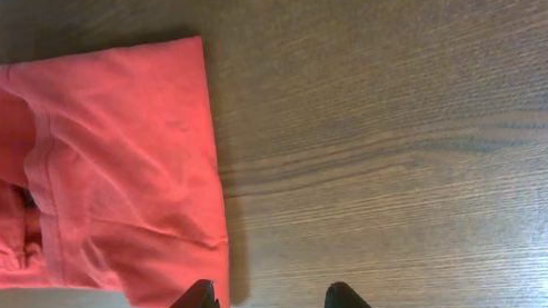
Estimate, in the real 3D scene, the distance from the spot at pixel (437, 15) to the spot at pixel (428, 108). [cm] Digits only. 5.7
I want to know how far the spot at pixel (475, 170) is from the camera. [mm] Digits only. 234
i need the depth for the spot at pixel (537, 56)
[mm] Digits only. 211
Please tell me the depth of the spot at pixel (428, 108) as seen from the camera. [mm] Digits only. 237
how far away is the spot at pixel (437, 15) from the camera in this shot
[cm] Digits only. 22.5
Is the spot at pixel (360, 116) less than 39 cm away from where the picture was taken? yep
